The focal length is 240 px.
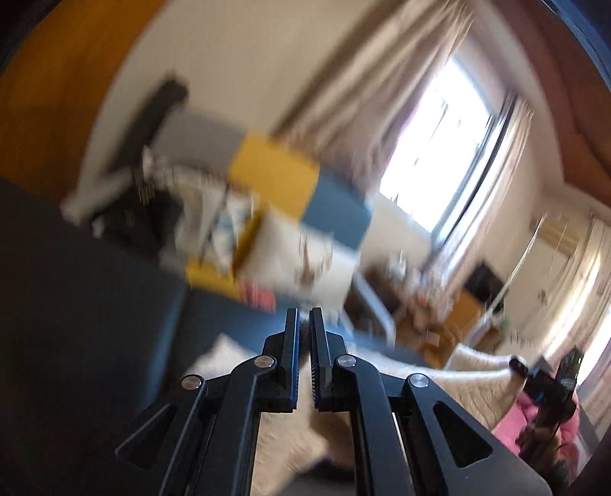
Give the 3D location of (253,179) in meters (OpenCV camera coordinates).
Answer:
(-0.209, -0.314, 0.930)

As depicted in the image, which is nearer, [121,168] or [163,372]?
[163,372]

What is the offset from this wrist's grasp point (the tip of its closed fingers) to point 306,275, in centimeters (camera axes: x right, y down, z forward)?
(1.5, 5.6, 84.4)

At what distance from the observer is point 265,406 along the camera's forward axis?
0.213 ft

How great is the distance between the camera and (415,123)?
1.302 m

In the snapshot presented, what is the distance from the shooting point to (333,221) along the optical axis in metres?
1.119

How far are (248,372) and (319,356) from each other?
0.090ft

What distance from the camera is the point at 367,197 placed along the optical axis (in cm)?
116.9

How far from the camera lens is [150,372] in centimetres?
23.1

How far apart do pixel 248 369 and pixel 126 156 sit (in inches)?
43.62

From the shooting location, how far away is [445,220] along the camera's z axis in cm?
169.8

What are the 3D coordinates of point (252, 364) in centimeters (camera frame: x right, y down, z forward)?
(-1.8, 3.9, 7.4)

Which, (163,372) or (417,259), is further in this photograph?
(417,259)

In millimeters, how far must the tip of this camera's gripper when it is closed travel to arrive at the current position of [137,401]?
249

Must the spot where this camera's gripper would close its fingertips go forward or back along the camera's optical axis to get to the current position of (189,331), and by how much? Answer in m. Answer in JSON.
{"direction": "forward", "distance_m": 0.211}

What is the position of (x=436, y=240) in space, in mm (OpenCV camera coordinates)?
(1119, -116, 1733)

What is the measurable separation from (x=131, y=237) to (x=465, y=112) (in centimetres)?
229.4

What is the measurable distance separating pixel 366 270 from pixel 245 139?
1.197m

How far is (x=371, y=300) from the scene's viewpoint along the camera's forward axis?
1043 millimetres

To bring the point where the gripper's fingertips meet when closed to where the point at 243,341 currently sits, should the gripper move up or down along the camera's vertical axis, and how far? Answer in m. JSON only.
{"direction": "down", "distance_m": 0.126}

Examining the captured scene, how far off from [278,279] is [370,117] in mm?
885

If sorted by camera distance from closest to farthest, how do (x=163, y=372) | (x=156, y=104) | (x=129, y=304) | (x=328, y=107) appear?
1. (x=163, y=372)
2. (x=129, y=304)
3. (x=156, y=104)
4. (x=328, y=107)

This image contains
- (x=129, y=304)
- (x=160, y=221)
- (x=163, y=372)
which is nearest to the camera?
(x=163, y=372)

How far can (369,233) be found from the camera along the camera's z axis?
152.9cm

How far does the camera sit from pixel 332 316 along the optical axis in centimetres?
109.1

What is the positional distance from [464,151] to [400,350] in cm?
173.9
